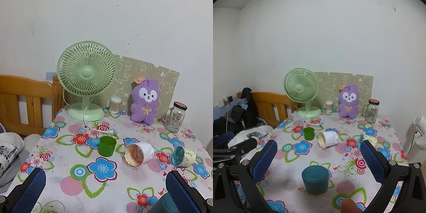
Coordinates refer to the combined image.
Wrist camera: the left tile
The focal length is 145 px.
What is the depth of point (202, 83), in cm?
67.4
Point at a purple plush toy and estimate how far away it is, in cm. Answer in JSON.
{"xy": [144, 102], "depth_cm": 65.2}
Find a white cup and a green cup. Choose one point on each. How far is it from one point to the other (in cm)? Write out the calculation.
White cup: at (137, 153), depth ≈ 45.2 cm
Green cup: at (107, 146), depth ≈ 42.5 cm
Difference across the image ≈ 10.1 cm
Depth difference = 45.2 - 42.5 = 2.7 cm
Total distance = √(difference across the image² + depth difference²) = √(10.1² + 2.7²) = 10.5 cm
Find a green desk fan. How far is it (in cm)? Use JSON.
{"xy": [86, 81], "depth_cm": 49.5}
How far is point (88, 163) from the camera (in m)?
0.41
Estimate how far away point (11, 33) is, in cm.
54.9
